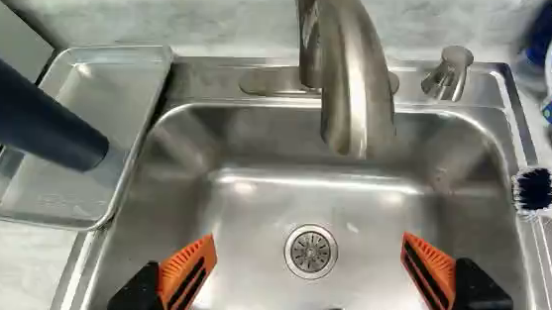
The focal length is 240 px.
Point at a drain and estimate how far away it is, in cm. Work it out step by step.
Position in the image: (311, 253)
Endpoints: (311, 224), (311, 278)
Size in the image = 278 − 224 = 54 px
Real size ≈ 11.3 cm
Distance = focal length × real size / size in the image = 240 × 11.3 / 54 = 50.2 cm
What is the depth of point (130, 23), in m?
0.400
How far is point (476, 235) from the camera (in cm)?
35.9
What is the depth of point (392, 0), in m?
0.340
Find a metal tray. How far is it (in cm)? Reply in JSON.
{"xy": [89, 87], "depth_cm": 42.7}
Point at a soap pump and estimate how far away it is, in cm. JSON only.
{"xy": [452, 70], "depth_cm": 32.1}
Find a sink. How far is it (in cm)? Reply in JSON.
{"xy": [263, 226], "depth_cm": 52.8}
